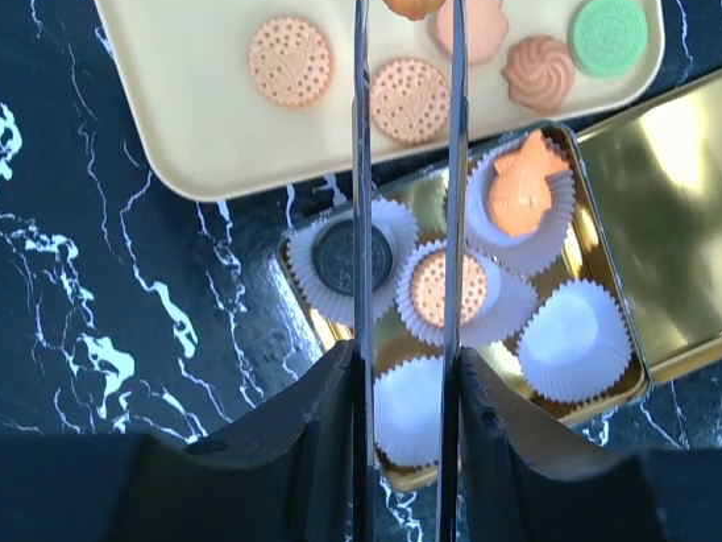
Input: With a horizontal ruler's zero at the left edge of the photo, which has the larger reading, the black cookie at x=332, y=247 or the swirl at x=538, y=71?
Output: The swirl.
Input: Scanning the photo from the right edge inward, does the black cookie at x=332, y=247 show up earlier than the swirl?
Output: No.
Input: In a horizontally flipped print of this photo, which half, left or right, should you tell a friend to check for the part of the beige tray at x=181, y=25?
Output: Right.
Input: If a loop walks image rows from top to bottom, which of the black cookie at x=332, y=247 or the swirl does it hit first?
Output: The swirl.
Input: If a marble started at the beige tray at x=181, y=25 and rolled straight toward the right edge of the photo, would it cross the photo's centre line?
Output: Yes.
